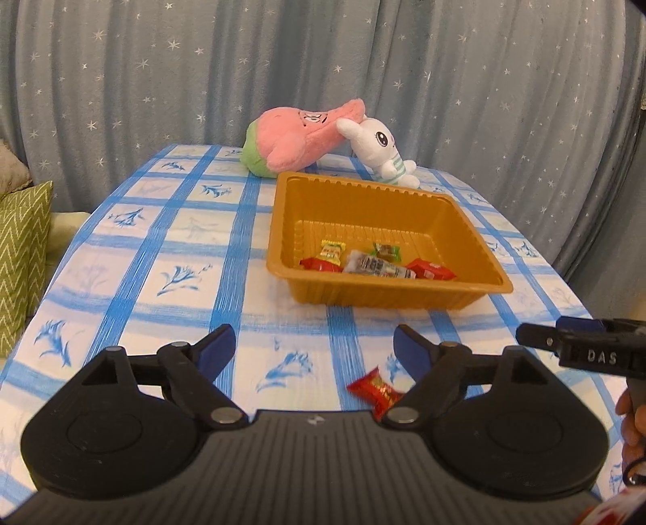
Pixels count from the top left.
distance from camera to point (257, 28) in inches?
Point (257, 28) sits about 22.2 inches away.
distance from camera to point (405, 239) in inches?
Point (405, 239) sits about 17.3 inches away.
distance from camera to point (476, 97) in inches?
Point (476, 97) sits about 28.1 inches away.
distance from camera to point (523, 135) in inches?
Point (523, 135) sits about 32.1 inches away.
